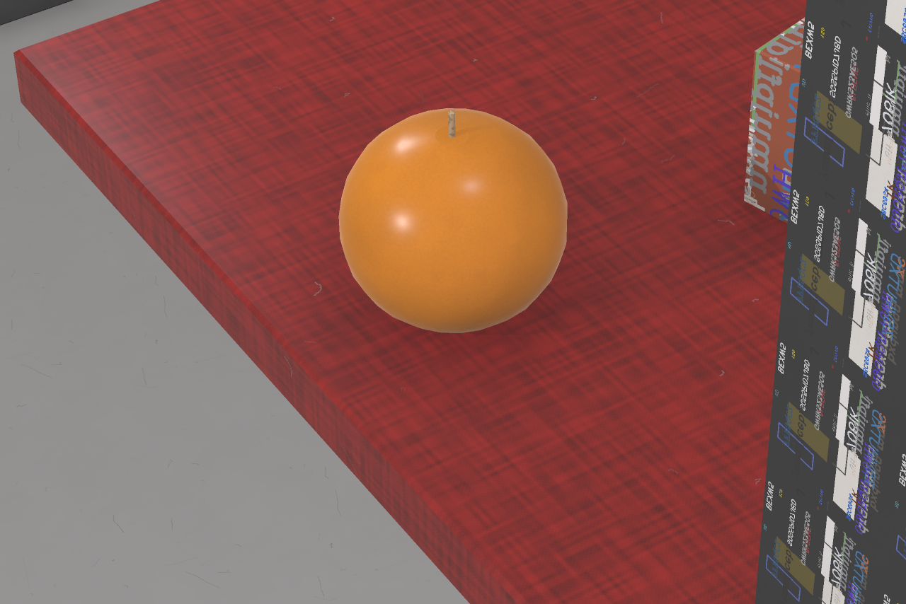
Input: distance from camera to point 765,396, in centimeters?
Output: 94.7
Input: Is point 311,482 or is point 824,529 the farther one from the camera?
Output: point 311,482
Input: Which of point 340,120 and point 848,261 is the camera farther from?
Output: point 340,120
